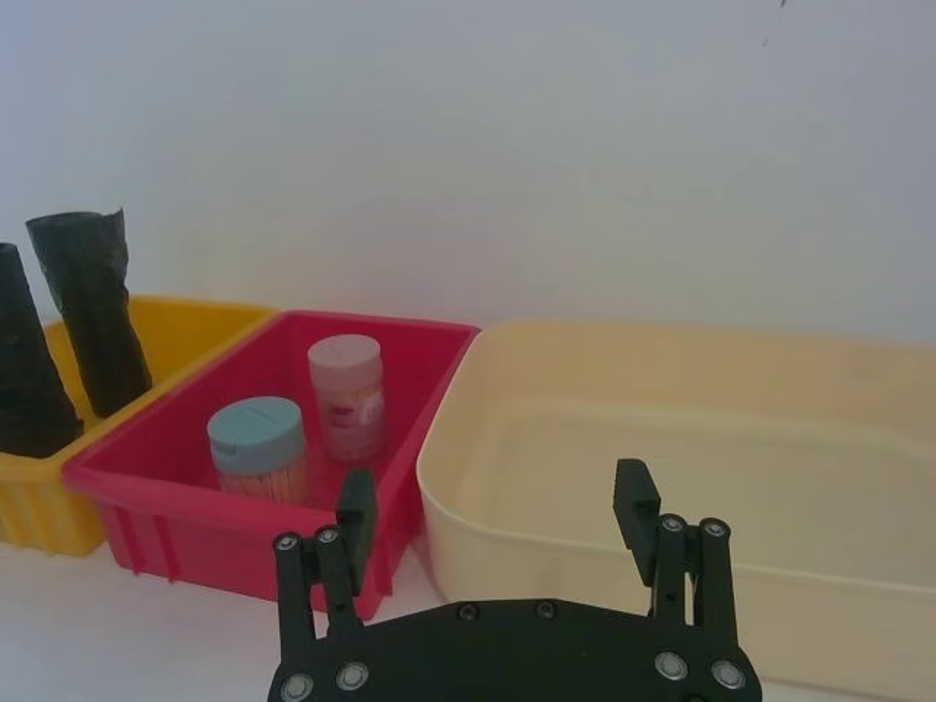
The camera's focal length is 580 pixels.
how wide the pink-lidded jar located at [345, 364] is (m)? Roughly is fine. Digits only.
0.04
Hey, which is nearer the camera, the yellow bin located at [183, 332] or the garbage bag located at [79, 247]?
garbage bag
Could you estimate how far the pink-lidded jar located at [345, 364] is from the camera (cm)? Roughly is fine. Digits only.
38
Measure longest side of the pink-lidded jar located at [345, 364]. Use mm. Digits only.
90
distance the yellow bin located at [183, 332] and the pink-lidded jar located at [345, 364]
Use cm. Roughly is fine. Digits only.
25
